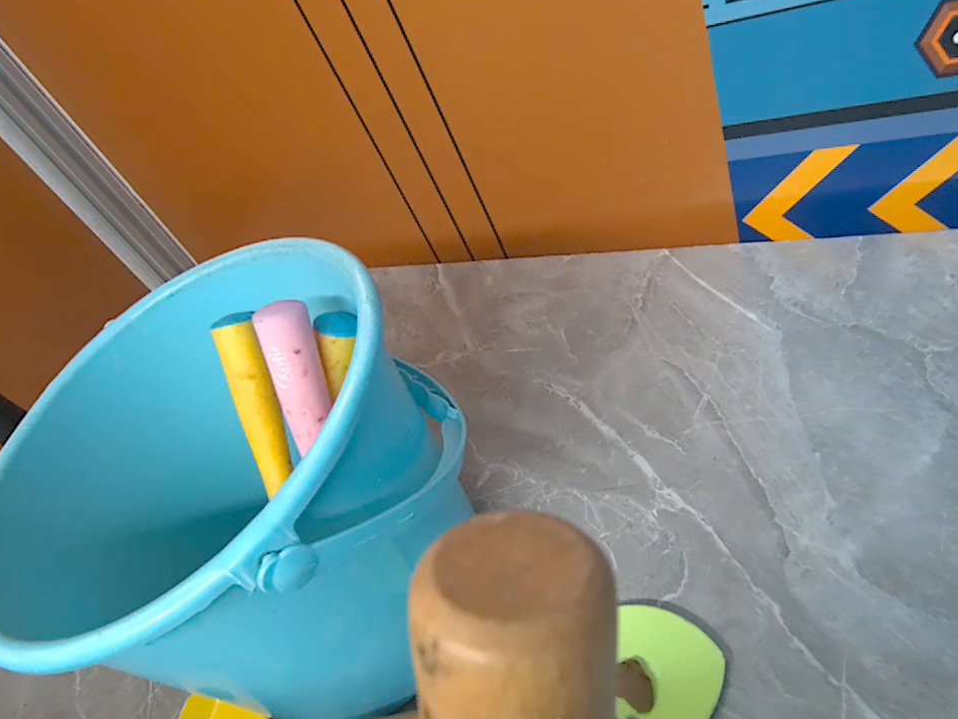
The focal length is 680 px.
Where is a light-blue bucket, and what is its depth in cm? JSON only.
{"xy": [131, 559], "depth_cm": 36.3}
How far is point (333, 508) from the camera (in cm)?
26.1
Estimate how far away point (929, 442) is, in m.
0.351
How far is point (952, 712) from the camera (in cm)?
28.0
